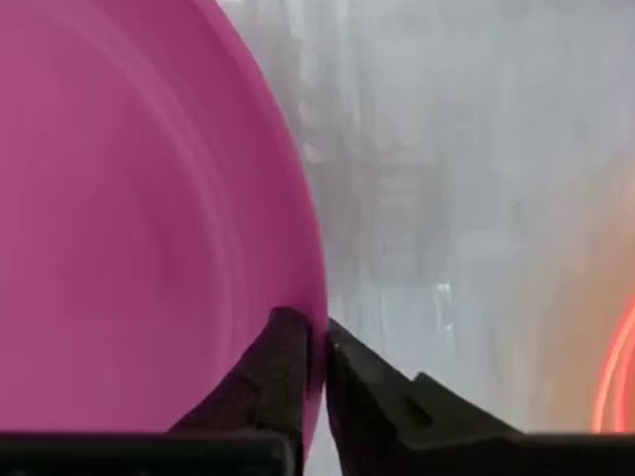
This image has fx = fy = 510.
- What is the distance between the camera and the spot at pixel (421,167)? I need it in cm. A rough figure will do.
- 13 cm
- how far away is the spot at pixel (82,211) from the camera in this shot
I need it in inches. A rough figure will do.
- 5 in
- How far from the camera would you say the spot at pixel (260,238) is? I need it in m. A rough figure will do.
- 0.12 m
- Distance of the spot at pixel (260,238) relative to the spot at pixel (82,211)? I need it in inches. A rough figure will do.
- 2 in
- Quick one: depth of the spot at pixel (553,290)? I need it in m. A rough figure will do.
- 0.14 m
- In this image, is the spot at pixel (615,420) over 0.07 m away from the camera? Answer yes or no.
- yes
